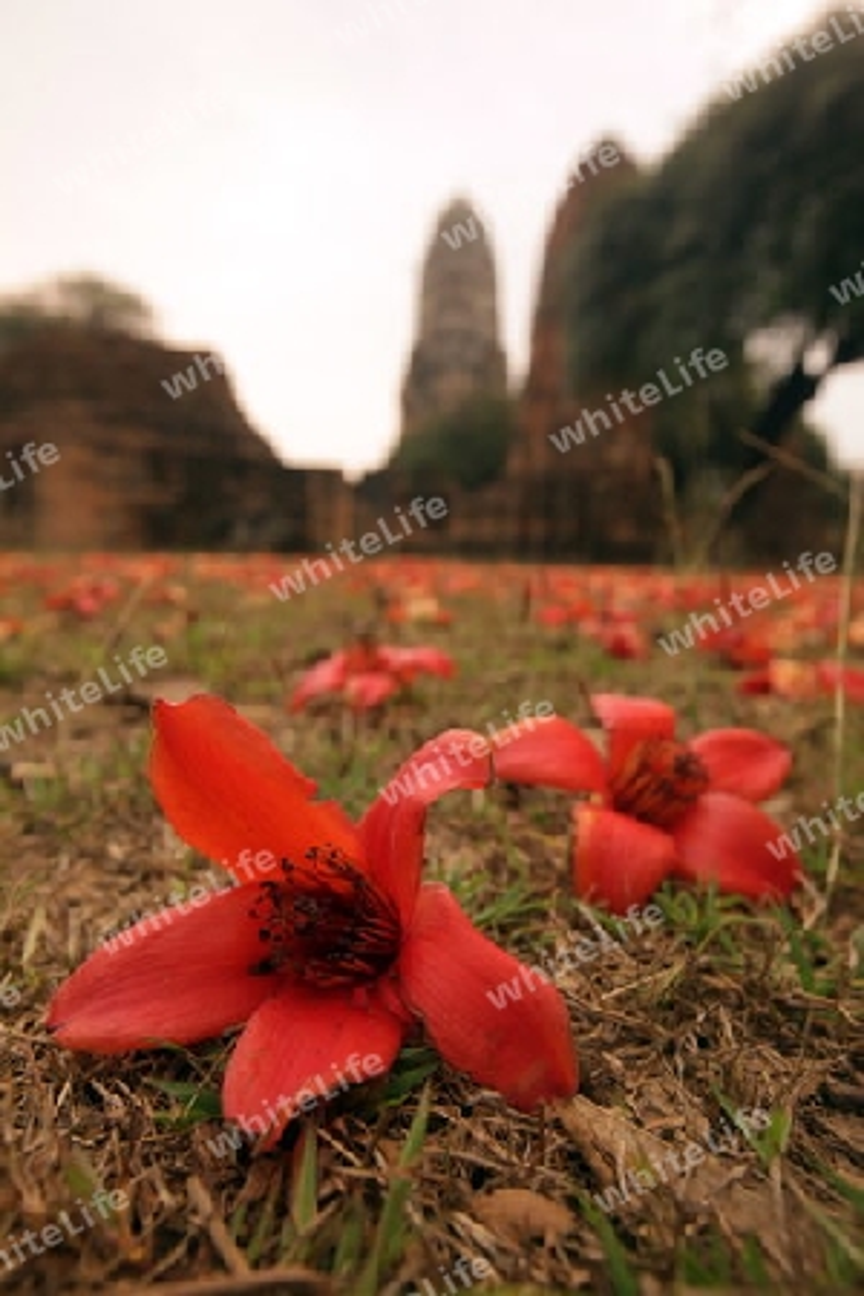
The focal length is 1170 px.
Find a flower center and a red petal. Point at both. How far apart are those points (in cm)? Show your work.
Flower center: at (326, 923), depth ≈ 25.0 cm
Red petal: at (165, 980), depth ≈ 24.5 cm
Gap across the image ≈ 3.5 cm
Depth gap = 25.0 - 24.5 = 0.5 cm
Total distance = √(gap across the image² + depth gap²) = √(3.5² + 0.5²) = 3.5 cm
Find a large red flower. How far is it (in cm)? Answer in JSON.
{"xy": [321, 925], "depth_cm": 24.9}
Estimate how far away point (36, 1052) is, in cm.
26.0
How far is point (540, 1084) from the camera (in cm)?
23.1
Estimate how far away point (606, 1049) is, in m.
0.27
